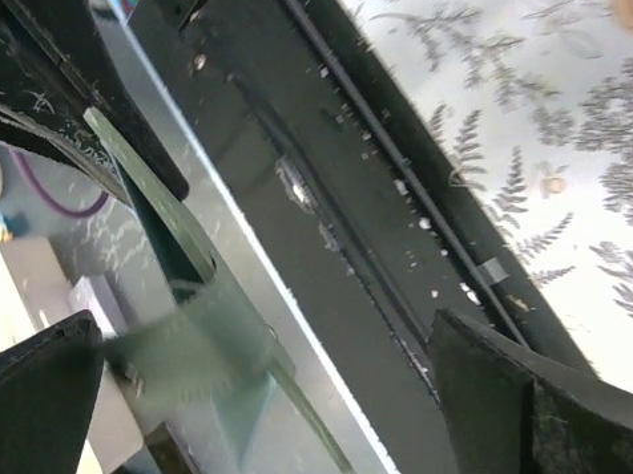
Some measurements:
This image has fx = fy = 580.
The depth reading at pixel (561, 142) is 0.298 metres.
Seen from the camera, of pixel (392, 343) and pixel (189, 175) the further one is pixel (189, 175).
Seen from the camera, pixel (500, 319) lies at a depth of 0.338 metres.
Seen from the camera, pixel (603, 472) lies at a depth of 0.074 metres.
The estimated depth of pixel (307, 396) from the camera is 0.433 metres.
